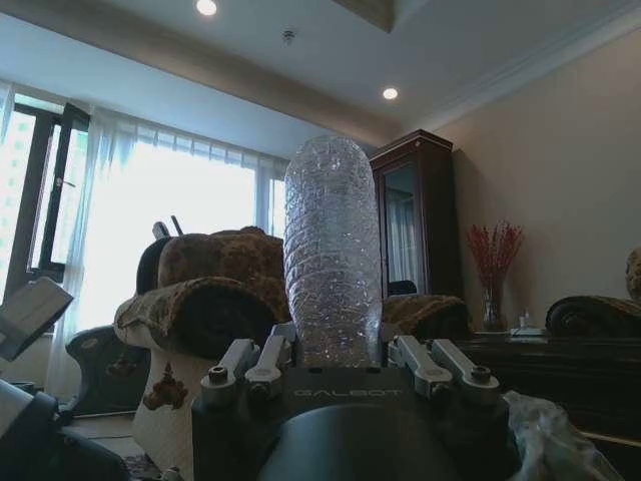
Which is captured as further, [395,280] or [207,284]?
[395,280]

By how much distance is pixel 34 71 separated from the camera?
283.5cm

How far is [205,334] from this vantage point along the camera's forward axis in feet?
3.343

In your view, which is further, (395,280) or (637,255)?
(395,280)

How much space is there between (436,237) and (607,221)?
3.532 feet

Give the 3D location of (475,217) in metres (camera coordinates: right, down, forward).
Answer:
(1.260, -0.195, 3.087)

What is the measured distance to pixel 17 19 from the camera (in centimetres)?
232.0

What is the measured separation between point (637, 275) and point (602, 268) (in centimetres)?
39.7

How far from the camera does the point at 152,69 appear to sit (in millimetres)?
2763

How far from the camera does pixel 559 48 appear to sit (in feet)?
8.855

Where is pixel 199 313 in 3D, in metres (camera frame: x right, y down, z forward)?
(-0.300, 0.183, 1.013)

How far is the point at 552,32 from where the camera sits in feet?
8.742

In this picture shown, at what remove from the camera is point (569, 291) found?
2.425 meters

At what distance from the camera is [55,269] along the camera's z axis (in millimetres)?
2999

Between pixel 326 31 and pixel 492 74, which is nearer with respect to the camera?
pixel 326 31

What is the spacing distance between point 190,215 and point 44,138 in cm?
133.2

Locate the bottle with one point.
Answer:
(331, 252)

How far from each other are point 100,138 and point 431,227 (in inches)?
112.48
